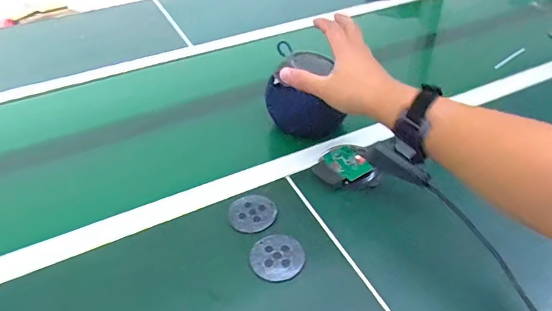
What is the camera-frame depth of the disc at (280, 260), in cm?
47.6
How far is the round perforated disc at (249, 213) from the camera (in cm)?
53.3
